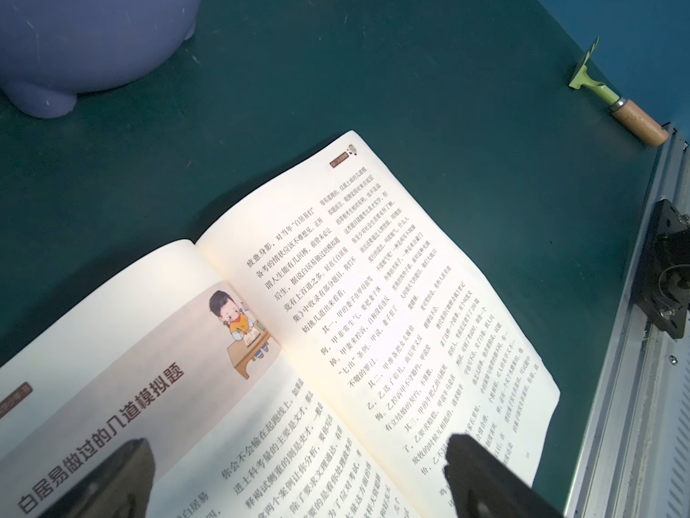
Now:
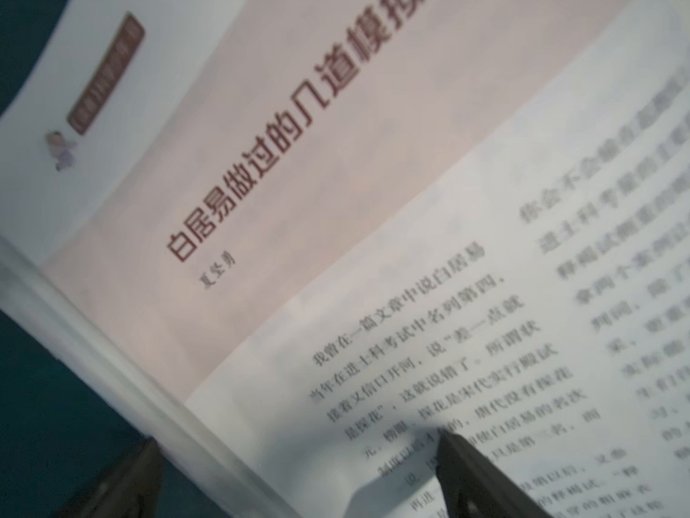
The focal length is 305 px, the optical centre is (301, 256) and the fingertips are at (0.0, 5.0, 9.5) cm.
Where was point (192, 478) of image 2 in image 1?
out of view
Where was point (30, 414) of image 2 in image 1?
out of view
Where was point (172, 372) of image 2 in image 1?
out of view
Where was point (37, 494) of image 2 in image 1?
out of view
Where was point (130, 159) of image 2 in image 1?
[6, 448]
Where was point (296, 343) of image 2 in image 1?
out of view
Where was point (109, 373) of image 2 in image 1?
out of view
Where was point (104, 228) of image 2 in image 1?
out of view
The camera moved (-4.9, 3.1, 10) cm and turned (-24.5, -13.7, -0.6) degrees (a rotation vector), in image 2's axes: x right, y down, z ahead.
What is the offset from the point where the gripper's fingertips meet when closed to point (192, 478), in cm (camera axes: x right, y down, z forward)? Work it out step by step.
In image 1: out of view, so can't triangulate
Depth ≈ 9.8 cm
Right of the camera ≈ -3.5 cm
Down from the camera ≈ 6.6 cm
Offset = (right, down, depth) - fingertips = (-3.5, 6.6, 9.8) - (0.0, 5.0, 9.5) = (-3.5, 1.6, 0.3) cm
Between the fingers? maybe
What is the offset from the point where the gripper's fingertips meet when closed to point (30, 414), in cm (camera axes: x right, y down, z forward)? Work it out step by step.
In image 1: out of view, so can't triangulate
Depth ≈ 9.2 cm
Right of the camera ≈ -8.2 cm
Down from the camera ≈ 4.5 cm
Offset = (right, down, depth) - fingertips = (-8.2, 4.5, 9.2) - (0.0, 5.0, 9.5) = (-8.2, -0.5, -0.3) cm
Between the fingers? no
